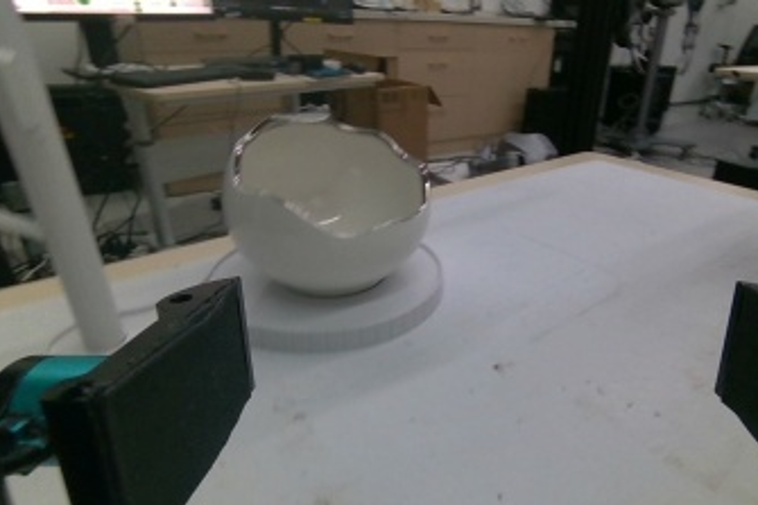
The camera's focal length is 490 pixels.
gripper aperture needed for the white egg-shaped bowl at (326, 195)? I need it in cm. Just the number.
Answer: 12.0
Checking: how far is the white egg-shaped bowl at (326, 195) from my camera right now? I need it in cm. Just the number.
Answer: 36.7
